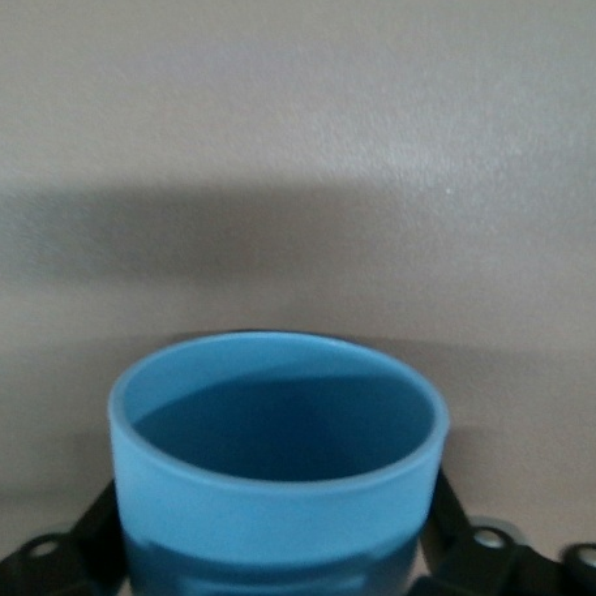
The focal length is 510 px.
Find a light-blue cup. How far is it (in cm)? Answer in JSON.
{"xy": [277, 454], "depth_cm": 15.9}
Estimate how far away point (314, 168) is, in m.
0.15
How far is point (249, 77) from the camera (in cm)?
14.5
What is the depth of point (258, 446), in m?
0.16
